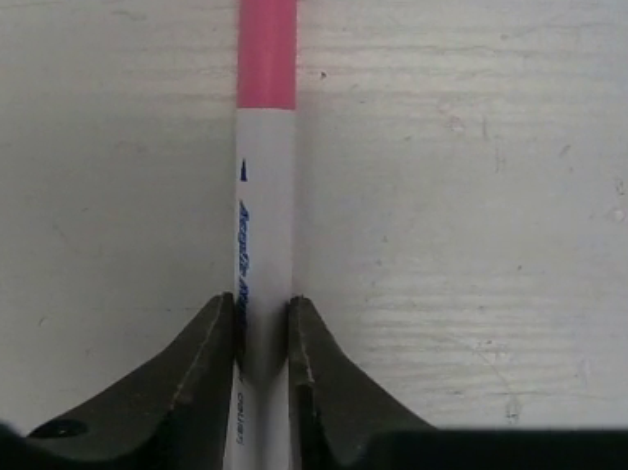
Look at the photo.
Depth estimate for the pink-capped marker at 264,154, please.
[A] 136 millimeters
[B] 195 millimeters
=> A
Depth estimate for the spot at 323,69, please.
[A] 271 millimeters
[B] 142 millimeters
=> B
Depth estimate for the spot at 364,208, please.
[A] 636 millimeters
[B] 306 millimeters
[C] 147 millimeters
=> C
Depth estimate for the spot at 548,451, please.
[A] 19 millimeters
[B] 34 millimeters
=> B
